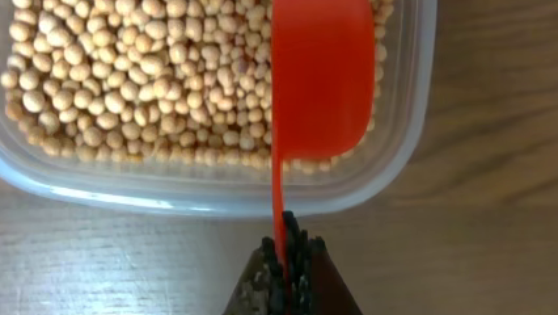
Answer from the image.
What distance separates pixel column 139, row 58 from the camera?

6.0 inches

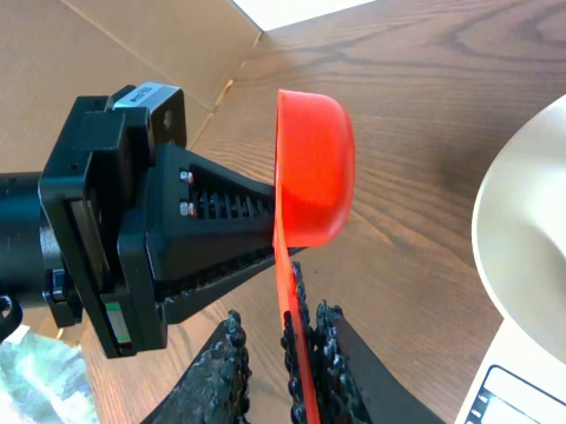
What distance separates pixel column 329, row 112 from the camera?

5.5 inches

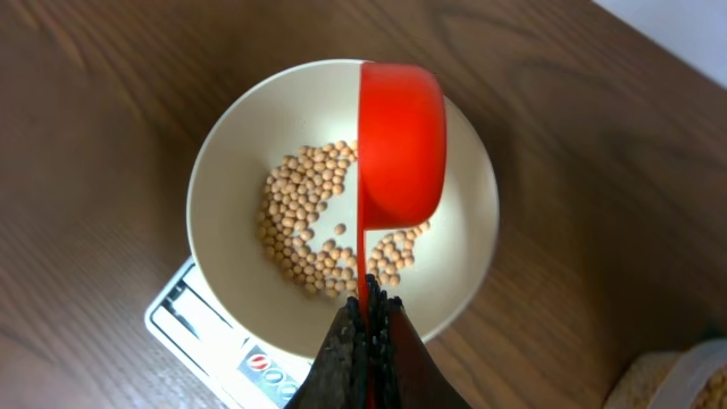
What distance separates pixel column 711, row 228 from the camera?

11.9 inches

